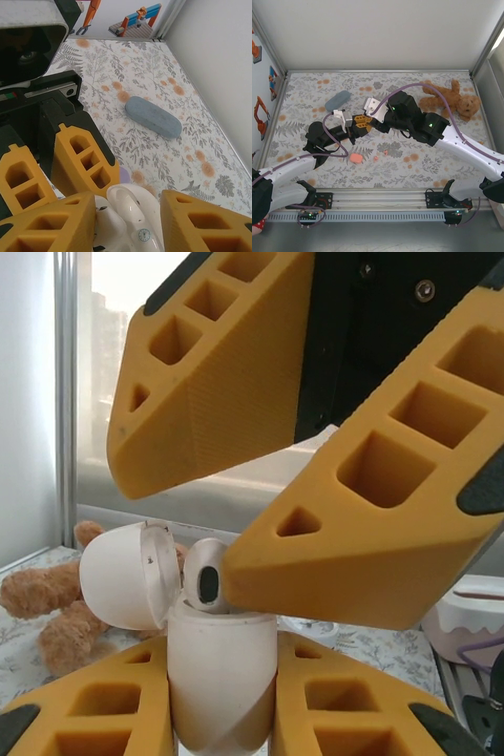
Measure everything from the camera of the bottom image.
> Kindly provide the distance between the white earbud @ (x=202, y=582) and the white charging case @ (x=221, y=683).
1.7 centimeters.
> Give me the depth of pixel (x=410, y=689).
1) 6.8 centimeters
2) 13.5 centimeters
1
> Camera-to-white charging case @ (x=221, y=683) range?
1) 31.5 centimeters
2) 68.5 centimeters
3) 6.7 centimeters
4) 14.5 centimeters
3
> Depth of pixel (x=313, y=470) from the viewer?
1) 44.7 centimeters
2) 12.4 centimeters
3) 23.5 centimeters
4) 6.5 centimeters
4
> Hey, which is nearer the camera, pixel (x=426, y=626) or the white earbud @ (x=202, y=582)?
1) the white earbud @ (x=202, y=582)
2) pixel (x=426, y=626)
1
